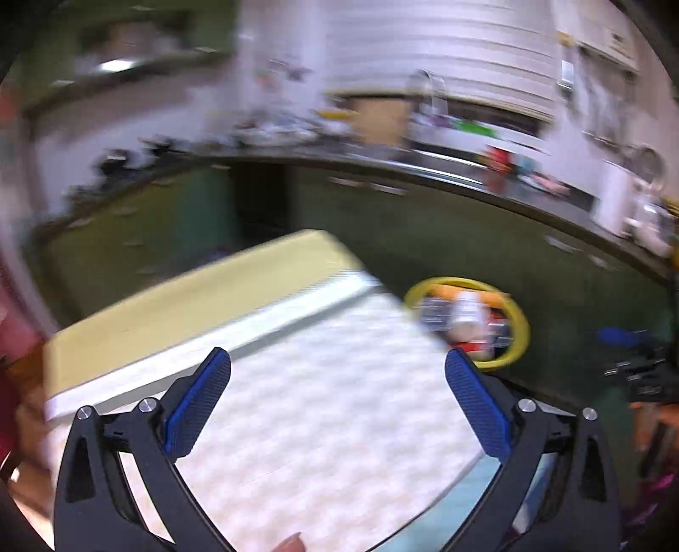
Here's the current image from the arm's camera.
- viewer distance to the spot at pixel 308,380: 29.0 centimetres
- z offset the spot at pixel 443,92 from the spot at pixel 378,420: 79.4 centimetres
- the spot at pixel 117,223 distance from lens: 116.3 centimetres
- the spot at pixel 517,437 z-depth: 5.2 centimetres
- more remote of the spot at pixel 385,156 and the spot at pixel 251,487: the spot at pixel 385,156
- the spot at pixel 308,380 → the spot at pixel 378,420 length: 9.5 centimetres
